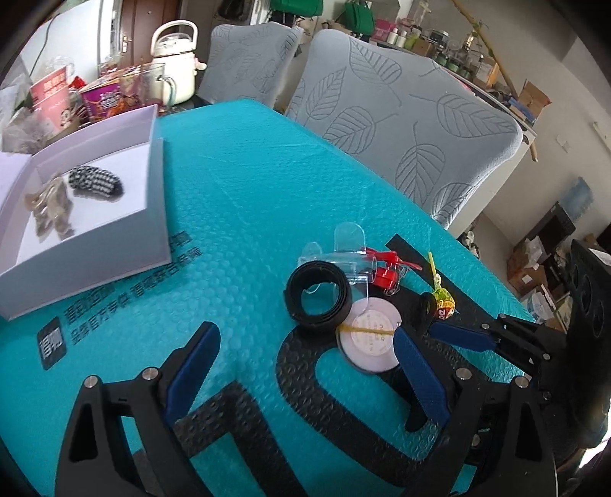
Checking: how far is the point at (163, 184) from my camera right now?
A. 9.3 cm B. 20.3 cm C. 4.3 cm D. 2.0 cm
B
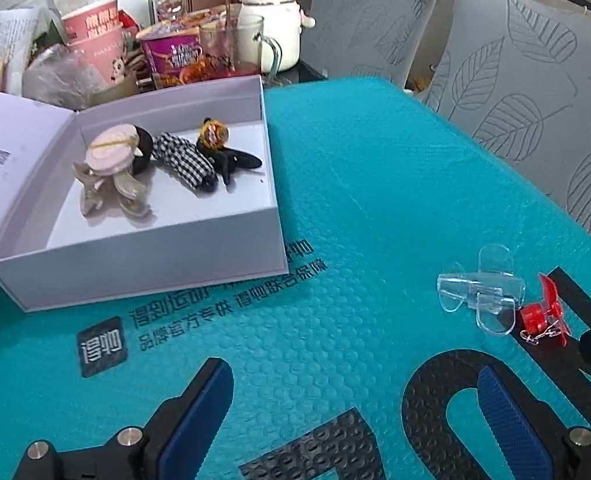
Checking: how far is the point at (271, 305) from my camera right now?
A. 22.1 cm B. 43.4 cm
A
